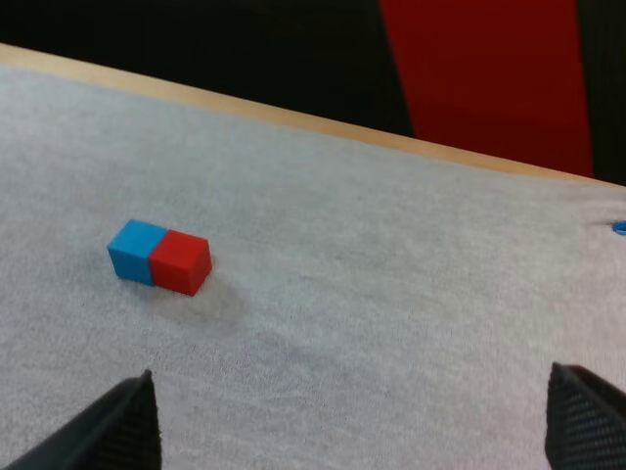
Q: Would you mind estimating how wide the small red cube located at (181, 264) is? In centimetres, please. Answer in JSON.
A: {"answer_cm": 5.8}
